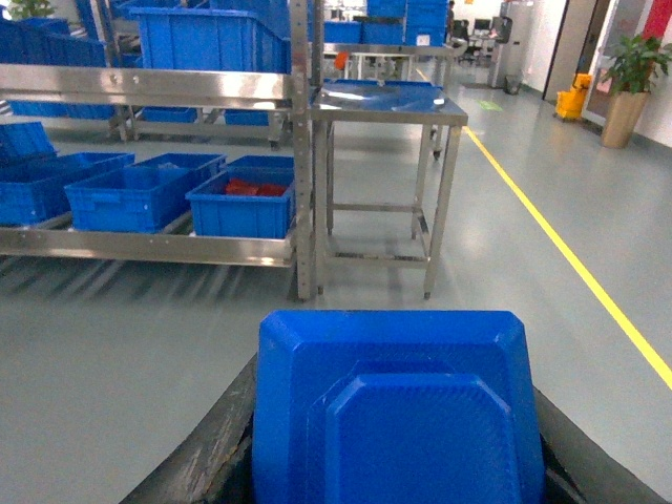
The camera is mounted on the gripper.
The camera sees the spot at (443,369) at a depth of 7 centimetres.
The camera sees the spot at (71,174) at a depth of 172 centimetres.
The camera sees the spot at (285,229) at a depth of 154 centimetres.
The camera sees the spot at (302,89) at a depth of 134 centimetres.
